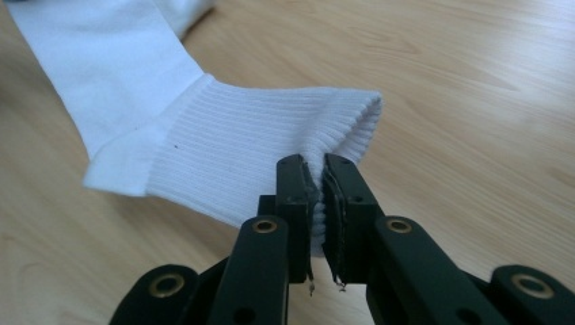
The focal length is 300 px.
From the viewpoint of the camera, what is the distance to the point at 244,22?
0.269 m

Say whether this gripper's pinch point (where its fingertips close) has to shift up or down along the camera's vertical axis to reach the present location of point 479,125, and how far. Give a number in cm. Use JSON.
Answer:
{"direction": "up", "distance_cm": 3.1}

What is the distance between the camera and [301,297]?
0.501ft

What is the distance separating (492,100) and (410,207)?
0.102 meters

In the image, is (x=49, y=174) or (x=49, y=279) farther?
(x=49, y=174)

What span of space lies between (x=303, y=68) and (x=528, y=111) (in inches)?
6.21

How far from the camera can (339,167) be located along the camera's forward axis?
91 millimetres

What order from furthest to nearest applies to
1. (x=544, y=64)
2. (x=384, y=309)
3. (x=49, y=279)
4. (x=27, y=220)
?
1. (x=544, y=64)
2. (x=27, y=220)
3. (x=49, y=279)
4. (x=384, y=309)

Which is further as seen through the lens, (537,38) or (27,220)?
(537,38)

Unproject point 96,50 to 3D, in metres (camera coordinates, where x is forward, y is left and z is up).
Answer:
(0.189, 0.123, 0.072)

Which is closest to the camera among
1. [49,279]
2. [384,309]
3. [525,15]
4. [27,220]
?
[384,309]

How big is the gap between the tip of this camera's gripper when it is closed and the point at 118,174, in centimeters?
9.3

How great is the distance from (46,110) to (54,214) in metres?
0.101

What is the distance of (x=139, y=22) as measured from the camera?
198mm

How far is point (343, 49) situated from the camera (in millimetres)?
239

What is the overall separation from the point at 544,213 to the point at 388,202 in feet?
0.273

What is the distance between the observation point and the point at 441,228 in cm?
16.3

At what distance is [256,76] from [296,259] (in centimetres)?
18.6

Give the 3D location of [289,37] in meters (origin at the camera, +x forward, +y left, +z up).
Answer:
(0.253, -0.002, 0.108)

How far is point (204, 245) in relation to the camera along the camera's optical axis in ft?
0.561

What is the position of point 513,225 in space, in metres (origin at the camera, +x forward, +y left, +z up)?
(0.160, -0.124, -0.035)

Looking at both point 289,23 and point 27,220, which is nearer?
point 27,220

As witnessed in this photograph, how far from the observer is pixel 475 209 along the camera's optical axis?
166 mm

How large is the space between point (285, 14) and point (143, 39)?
0.435ft

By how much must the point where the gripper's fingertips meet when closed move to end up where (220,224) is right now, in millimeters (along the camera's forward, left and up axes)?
(64, 49, -31)

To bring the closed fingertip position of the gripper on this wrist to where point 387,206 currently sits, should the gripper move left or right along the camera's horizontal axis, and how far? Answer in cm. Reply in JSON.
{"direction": "right", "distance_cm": 5.0}

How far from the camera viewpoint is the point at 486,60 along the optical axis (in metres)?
0.219
